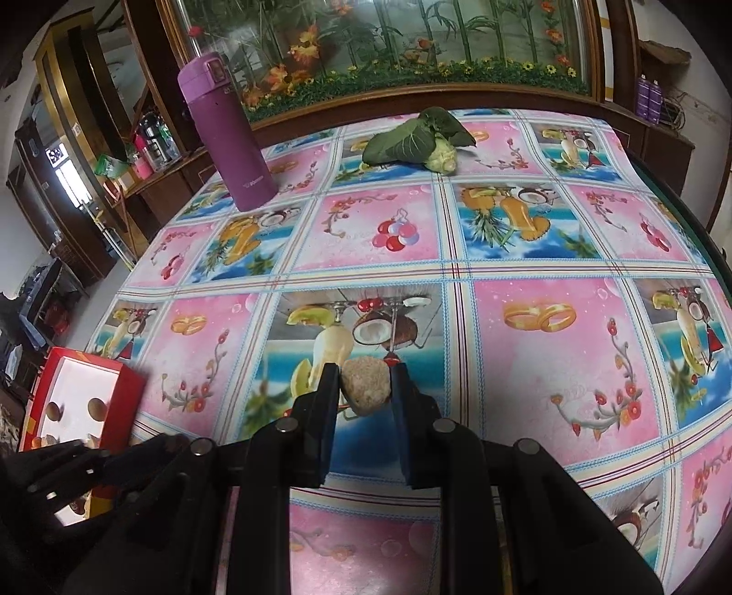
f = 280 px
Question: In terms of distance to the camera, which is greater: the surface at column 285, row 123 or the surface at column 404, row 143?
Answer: The surface at column 285, row 123 is the farther one.

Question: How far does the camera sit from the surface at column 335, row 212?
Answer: Estimated at 28.5 cm.

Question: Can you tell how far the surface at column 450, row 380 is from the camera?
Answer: Close to 14.6 cm.

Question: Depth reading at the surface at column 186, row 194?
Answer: Depth: 117.6 cm.

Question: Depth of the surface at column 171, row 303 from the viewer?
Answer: Close to 25.8 cm.

